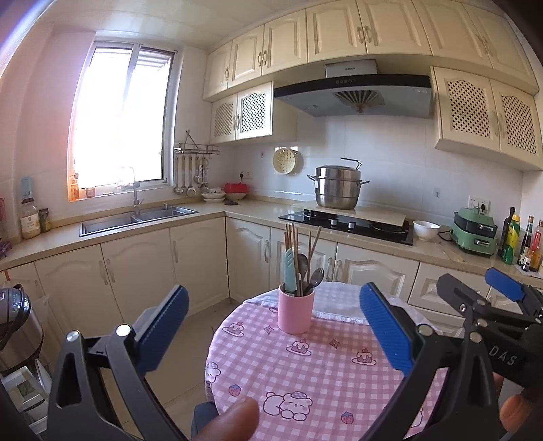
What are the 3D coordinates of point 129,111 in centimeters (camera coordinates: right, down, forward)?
(-118.9, -95.5, 121.7)

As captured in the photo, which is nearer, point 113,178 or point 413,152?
point 413,152

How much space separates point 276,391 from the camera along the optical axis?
28.7cm

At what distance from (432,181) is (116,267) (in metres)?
1.93

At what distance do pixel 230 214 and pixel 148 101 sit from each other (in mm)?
1284

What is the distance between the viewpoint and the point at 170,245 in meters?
1.13

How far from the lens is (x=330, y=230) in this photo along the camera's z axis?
39.48 inches

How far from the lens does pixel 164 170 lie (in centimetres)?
161.7

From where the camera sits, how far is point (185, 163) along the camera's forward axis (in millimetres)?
1664

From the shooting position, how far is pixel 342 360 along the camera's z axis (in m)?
0.35

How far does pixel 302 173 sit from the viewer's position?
165.1cm

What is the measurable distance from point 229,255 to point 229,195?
0.62m

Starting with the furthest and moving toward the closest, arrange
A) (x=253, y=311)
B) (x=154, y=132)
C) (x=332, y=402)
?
(x=154, y=132)
(x=253, y=311)
(x=332, y=402)

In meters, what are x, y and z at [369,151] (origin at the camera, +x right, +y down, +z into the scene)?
(0.662, -0.524, 1.278)

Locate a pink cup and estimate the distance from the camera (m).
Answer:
(296, 310), 0.427 m

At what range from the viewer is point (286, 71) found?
1099 millimetres

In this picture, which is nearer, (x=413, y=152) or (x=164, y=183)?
(x=413, y=152)

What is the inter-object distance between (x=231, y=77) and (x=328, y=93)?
90.1cm
